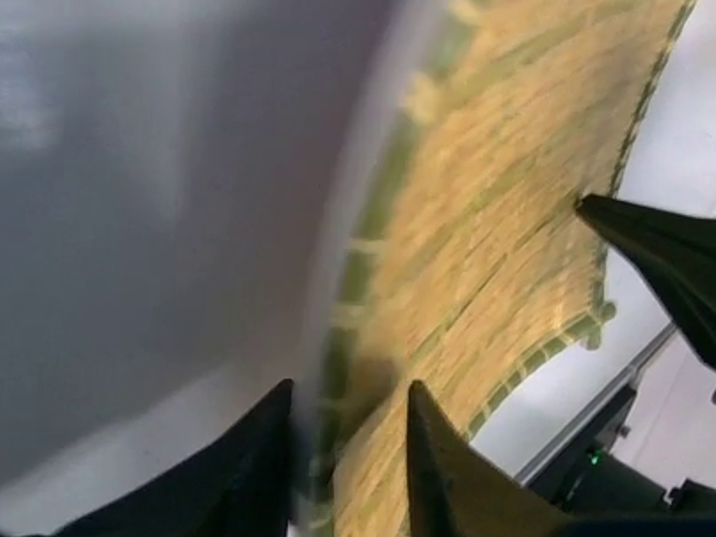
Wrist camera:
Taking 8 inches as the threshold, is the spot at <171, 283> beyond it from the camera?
No
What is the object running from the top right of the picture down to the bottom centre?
It is a woven, bamboo-like mat with a stitched edge.
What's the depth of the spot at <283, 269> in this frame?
About 6.0 inches
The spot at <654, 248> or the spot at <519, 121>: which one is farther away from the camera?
The spot at <654, 248>
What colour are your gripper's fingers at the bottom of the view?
Black
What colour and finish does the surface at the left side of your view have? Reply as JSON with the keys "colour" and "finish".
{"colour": "grey", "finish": "smooth"}
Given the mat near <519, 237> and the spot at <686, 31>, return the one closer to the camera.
The mat near <519, 237>
